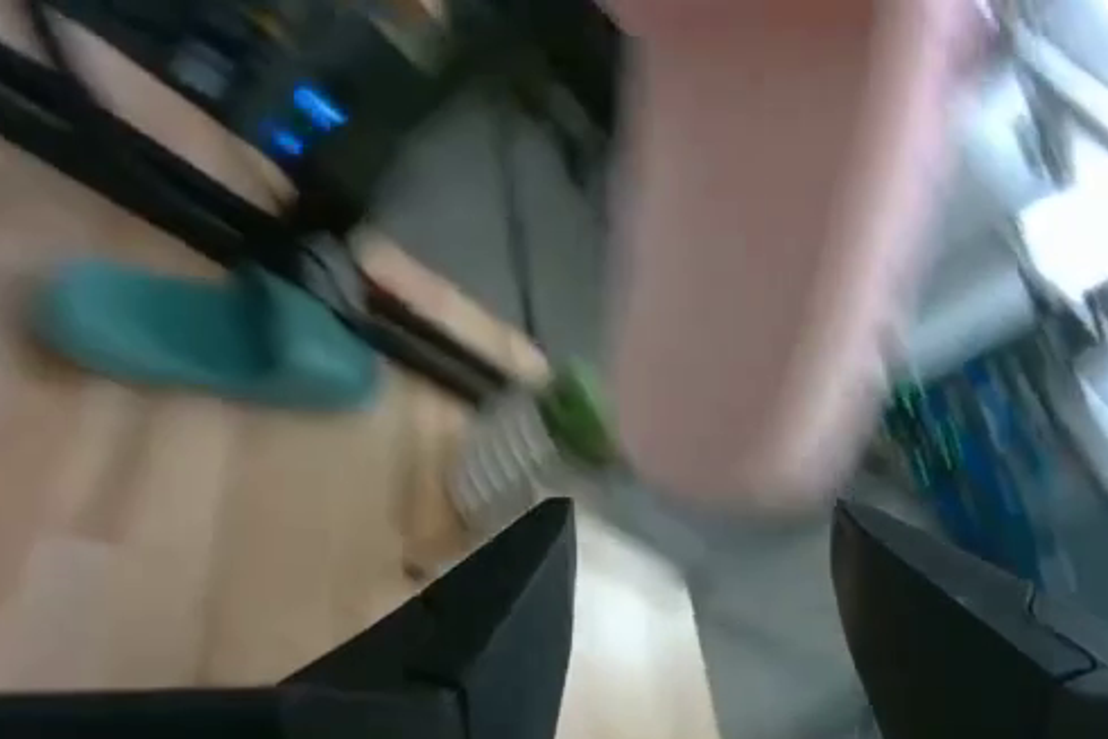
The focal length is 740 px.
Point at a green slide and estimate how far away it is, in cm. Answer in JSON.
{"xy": [206, 337], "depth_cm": 52.7}
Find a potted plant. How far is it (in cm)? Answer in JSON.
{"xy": [525, 441], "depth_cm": 65.7}
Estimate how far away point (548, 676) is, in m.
0.083
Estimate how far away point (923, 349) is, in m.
4.892
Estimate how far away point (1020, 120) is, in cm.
449.0
